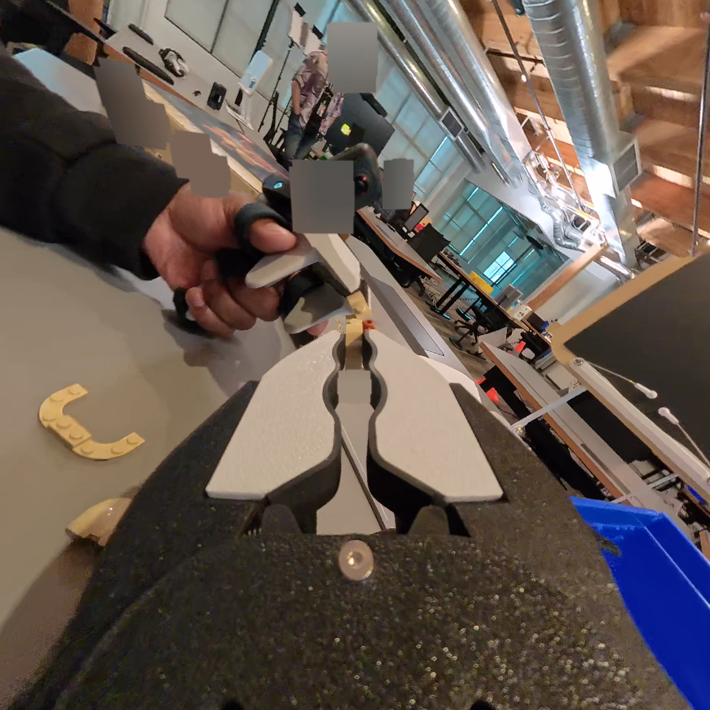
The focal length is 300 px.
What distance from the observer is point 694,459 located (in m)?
0.344

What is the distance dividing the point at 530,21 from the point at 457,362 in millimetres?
3447

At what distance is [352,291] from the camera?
15.6 centimetres

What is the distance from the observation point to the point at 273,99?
12.563ft

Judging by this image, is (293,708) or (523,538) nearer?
(293,708)

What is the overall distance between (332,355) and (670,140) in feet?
17.731

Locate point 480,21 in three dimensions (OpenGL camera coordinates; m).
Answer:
(1.645, 4.367, -3.902)

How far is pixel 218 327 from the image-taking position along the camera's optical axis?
0.226 meters

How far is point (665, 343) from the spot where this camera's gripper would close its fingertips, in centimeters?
51.1

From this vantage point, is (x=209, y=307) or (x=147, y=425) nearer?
(x=147, y=425)

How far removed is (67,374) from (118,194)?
131 millimetres

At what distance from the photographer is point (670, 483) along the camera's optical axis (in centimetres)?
325.6

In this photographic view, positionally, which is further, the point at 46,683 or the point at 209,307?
the point at 209,307

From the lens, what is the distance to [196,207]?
0.201 metres

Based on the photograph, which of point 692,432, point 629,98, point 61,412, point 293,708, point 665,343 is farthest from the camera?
point 629,98

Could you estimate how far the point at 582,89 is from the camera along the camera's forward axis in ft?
8.891

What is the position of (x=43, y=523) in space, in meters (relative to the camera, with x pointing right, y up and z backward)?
(-0.126, -0.068, -0.120)

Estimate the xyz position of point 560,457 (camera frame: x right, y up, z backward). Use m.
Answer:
(1.063, -0.532, -1.544)

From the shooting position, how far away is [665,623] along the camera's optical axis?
0.972 feet

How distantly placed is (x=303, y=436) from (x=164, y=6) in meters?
7.675

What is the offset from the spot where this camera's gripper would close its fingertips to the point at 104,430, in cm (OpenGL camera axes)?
(-13.1, -4.9, -1.2)

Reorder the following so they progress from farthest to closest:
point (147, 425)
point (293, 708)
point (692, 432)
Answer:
point (692, 432), point (147, 425), point (293, 708)

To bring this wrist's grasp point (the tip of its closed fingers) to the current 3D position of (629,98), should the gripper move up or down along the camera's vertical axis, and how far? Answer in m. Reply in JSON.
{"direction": "up", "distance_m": 2.858}

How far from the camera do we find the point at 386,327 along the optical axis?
21.12 inches

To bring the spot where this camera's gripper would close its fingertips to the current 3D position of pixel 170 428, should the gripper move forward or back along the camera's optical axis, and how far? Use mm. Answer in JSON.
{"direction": "forward", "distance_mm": 33}

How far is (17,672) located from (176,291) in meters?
0.203

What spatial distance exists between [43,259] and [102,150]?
0.283ft
